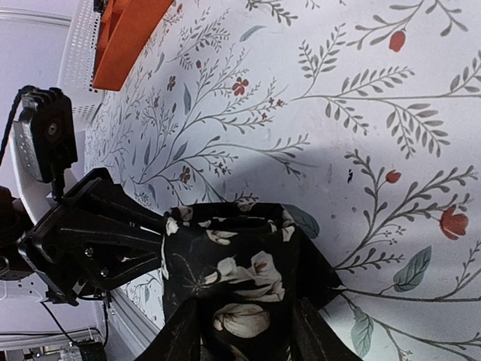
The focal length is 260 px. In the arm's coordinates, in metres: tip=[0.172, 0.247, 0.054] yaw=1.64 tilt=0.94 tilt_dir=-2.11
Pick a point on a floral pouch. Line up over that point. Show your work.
Floral pouch: at (241, 264)
Where the gripper would land: (245, 310)
Offset right in the picture ≈ 0.010 m
Offset up in the picture ≈ 0.023 m
Picture right, in the arm's axes = (cos(yaw), sin(yaw)) = (cos(1.64), sin(1.64)) = (-0.069, 0.998)
Picture up, in the arm's axes = (-sin(yaw), cos(yaw)) = (-0.998, -0.069)
Move = offset right · picture right + offset up · picture up = 0.010 · (-0.069, 0.998) + 0.023 · (-0.998, -0.069) = (-0.024, 0.008) m
New position = tip + move = (0.172, 0.247) + (-0.024, 0.008) = (0.148, 0.255) m
Length of the move = √((-0.024)² + 0.008²) = 0.025 m
Lined up before moving (within 0.02 m)? 0.025 ≥ 0.02, so no
